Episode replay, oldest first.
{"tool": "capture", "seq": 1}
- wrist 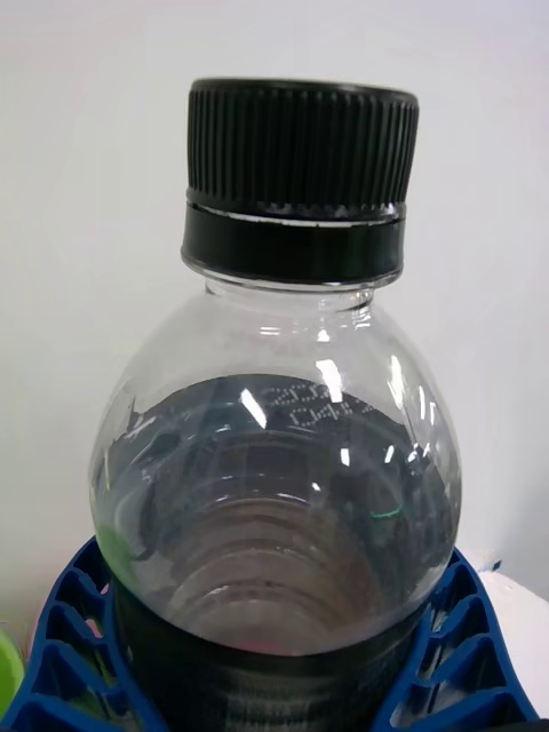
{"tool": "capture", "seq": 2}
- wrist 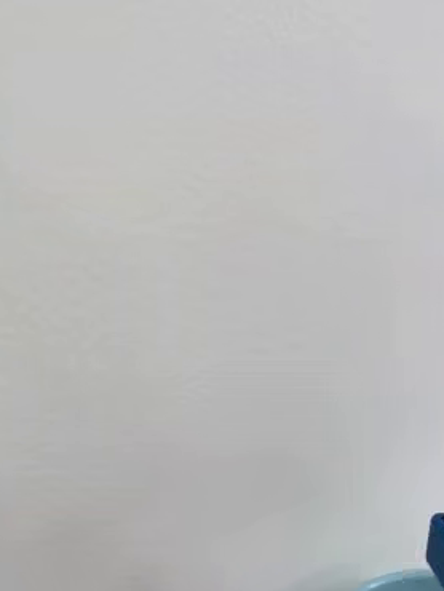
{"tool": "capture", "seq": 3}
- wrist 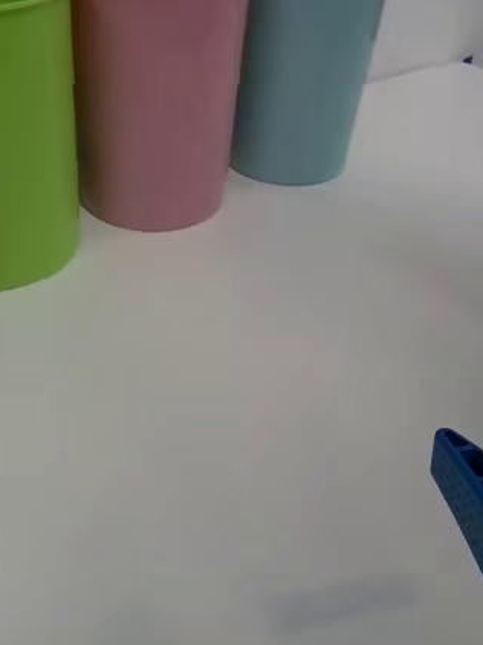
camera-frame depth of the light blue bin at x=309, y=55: 56.5 cm
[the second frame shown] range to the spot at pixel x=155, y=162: 18.2 cm
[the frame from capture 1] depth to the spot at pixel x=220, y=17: 27.2 cm
